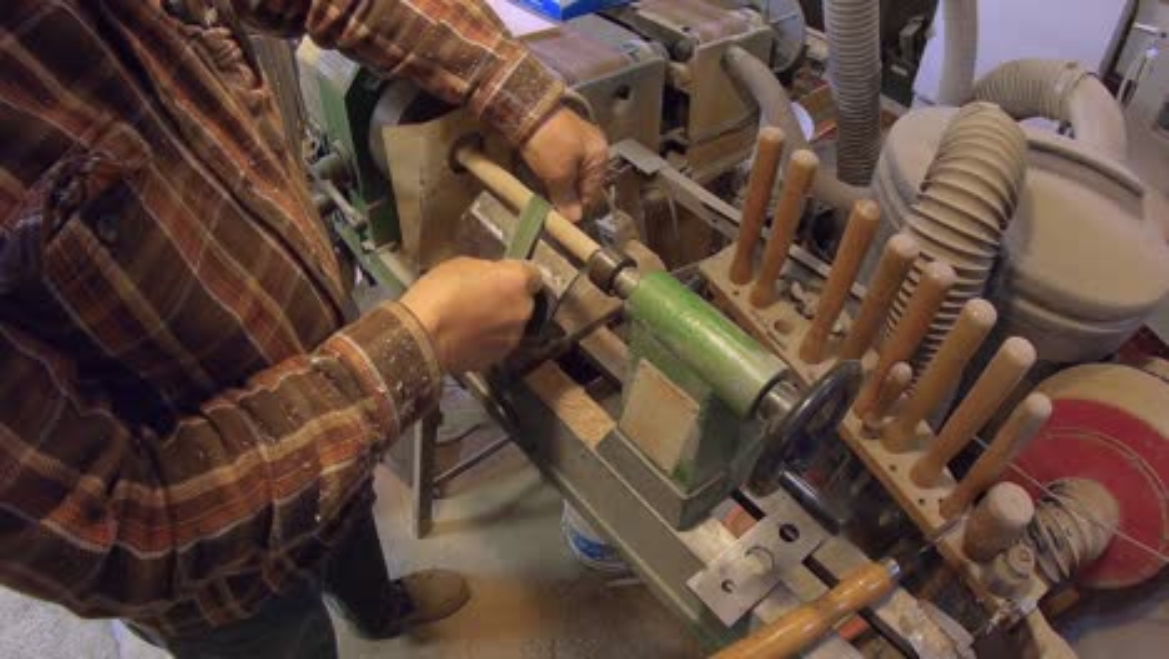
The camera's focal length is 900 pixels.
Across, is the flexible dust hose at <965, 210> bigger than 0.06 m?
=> Yes
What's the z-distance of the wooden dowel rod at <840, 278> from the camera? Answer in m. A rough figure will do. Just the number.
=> 1.2
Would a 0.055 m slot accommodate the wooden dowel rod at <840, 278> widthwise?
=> Yes
